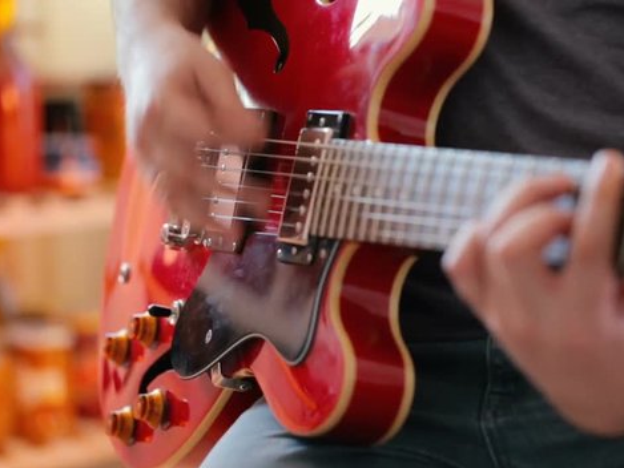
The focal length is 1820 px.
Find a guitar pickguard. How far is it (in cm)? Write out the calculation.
Location: (249, 306)
Edges: (172, 347), (334, 254)
Span in pixels = sqrt((334 - 172)^2 + (347 - 254)^2) = 187 px
Physical span ≈ 11.4 cm
Distance = focal length * physical span / span in pixels = 1820 * 11.4 / 187 = 111.0 cm
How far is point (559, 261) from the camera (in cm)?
89.8
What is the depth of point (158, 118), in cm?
110.9
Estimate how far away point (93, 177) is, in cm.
197.1
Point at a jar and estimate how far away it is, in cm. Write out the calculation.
Location: (43, 380)
Edges: (39, 322), (47, 442)
Span in pixels = sqrt((47 - 39)^2 + (442 - 322)^2) = 120 px
Physical span ≈ 12.6 cm
Distance = focal length * physical span / span in pixels = 1820 * 12.6 / 120 = 191.1 cm
